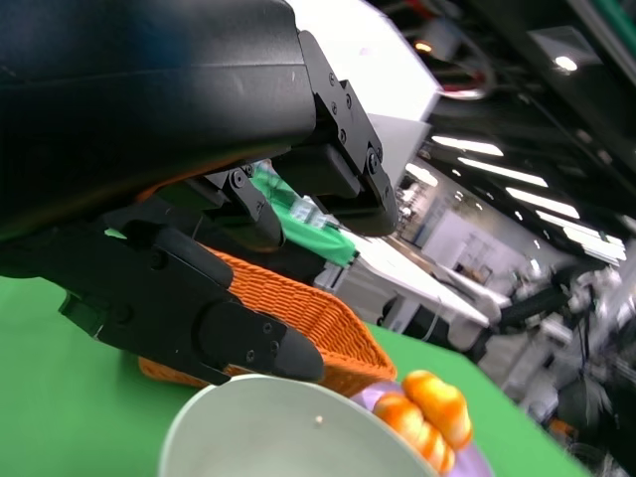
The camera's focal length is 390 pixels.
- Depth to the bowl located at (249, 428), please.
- The bowl located at (249, 428) sits about 27.7 centimeters away.
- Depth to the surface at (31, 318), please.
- The surface at (31, 318) sits about 34.3 centimeters away.
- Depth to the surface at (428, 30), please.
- The surface at (428, 30) sits about 469.7 centimeters away.
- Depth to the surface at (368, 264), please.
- The surface at (368, 264) sits about 119.1 centimeters away.
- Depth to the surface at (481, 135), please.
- The surface at (481, 135) sits about 568.7 centimeters away.
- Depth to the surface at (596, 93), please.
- The surface at (596, 93) sits about 411.1 centimeters away.
